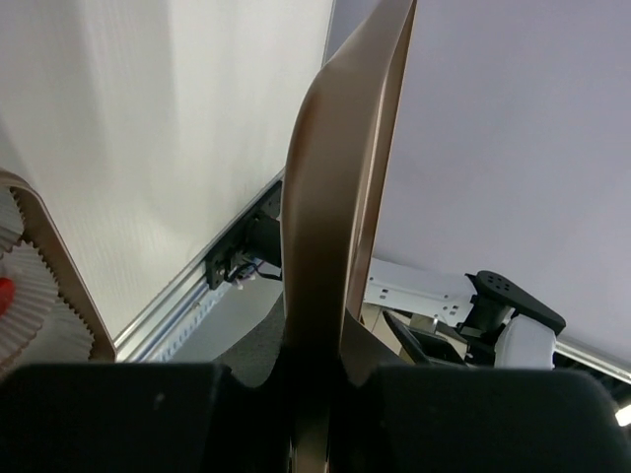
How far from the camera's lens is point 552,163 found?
2.066ft

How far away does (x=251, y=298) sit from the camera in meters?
0.721

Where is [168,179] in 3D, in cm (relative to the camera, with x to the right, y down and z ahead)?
(-13.2, -5.2, 34.4)

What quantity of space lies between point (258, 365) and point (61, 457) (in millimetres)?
45

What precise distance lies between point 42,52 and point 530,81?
615mm

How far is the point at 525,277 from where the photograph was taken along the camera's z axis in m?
0.760

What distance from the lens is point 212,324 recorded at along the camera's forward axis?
59.6 centimetres

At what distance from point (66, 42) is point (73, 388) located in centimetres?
24.0

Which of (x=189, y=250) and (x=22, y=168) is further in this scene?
(x=189, y=250)

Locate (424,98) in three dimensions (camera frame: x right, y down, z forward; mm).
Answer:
(184, -239, 656)

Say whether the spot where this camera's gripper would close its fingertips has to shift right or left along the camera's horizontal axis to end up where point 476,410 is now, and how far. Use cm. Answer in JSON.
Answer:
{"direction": "right", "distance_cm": 1.6}

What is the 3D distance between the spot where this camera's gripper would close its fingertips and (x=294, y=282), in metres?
0.081

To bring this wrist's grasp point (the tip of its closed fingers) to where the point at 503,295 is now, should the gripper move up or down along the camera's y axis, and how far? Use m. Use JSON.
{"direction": "down", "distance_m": 0.055}

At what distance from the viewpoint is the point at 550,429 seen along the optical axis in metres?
0.030

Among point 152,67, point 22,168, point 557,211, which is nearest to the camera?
point 22,168

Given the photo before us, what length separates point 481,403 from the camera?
32mm

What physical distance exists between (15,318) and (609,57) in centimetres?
71.2

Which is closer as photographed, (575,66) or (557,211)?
(575,66)

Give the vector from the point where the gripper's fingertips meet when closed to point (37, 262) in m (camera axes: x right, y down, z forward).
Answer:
(-0.153, -0.005, 0.065)

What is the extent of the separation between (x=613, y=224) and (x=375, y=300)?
0.448m

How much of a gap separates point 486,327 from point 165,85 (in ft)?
1.563

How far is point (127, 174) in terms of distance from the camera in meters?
0.292

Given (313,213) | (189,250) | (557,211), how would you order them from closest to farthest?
1. (313,213)
2. (189,250)
3. (557,211)

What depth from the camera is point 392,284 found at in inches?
20.55

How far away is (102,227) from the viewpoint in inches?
11.36

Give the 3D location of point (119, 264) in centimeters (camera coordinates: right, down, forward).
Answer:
(-16.7, 2.2, 32.7)

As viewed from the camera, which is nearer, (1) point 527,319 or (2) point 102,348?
(2) point 102,348
